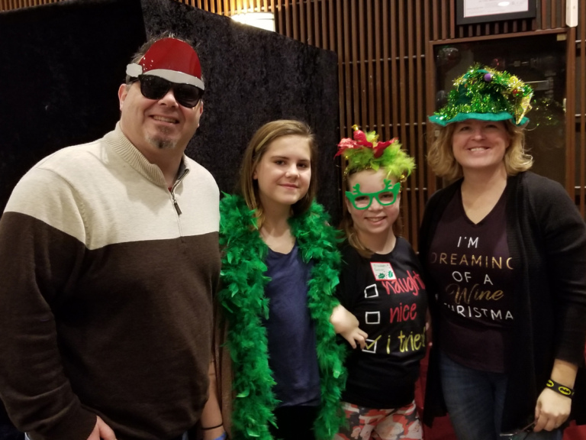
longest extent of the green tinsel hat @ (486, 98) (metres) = 0.3
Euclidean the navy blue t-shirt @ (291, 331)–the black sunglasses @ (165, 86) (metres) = 0.7
